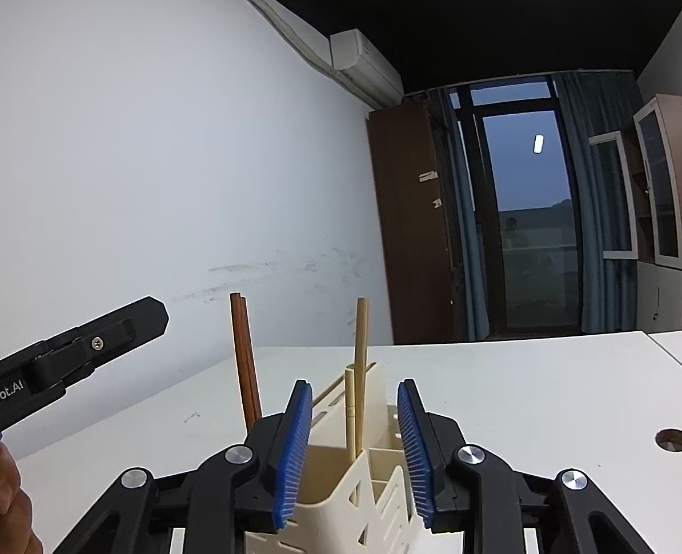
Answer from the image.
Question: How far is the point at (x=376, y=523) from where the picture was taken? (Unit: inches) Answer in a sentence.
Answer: The estimated depth of the point at (x=376, y=523) from the camera is 6.9 in.

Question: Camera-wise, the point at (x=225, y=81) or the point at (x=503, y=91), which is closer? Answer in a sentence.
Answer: Between the point at (x=225, y=81) and the point at (x=503, y=91), the one closer to the camera is the point at (x=225, y=81).

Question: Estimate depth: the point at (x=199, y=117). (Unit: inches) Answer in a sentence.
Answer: The camera's distance to the point at (x=199, y=117) comes out to 40.0 in.

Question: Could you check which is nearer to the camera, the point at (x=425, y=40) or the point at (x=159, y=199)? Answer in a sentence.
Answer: When the point at (x=425, y=40) and the point at (x=159, y=199) are compared by distance to the camera, the closer is the point at (x=159, y=199).

